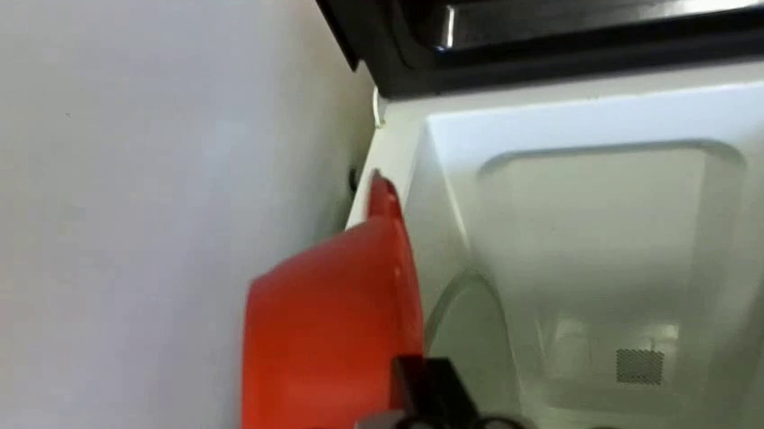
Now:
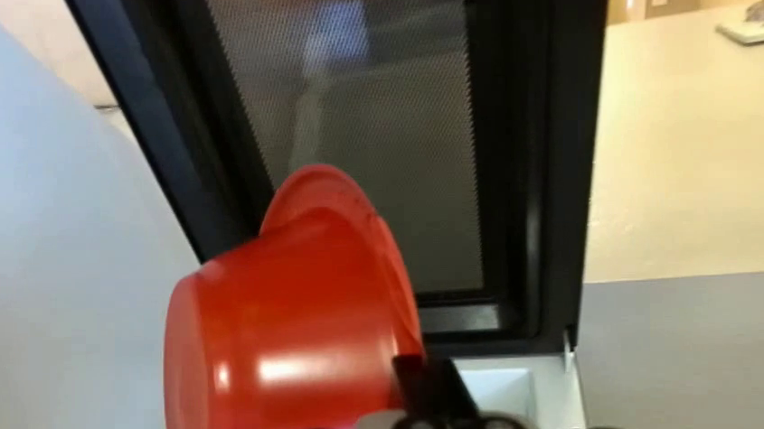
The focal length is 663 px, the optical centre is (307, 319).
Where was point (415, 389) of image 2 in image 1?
on the gripper
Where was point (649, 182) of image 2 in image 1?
out of view
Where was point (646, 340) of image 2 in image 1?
out of view
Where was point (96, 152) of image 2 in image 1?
out of view
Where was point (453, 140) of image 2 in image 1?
out of view
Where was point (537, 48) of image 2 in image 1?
out of view
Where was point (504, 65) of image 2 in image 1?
out of view
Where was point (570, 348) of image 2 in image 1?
out of view
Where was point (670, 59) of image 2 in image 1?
out of view
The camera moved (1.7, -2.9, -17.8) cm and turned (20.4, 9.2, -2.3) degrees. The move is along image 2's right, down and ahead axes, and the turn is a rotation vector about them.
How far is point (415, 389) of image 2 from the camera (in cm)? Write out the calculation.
In image 1: it moves with the camera, so can't triangulate
Estimated depth ≈ 14.7 cm
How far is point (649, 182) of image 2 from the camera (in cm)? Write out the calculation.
In image 1: out of view, so can't triangulate
Estimated depth ≈ 79.6 cm
